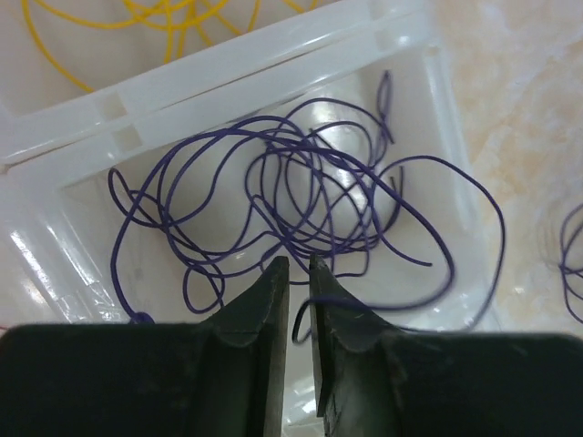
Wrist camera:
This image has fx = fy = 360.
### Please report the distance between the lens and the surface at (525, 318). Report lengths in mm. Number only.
277

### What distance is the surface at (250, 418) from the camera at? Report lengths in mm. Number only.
65

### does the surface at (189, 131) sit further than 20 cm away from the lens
no

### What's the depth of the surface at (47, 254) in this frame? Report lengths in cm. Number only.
10.9

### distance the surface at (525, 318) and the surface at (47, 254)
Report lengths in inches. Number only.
12.4

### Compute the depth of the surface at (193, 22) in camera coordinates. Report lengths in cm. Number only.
16.8

